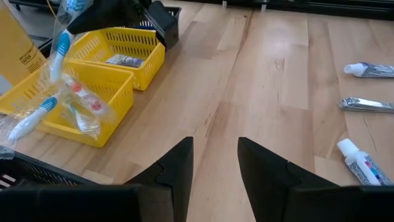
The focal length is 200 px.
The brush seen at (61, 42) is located 23.7 centimeters from the end effector's fingertips.
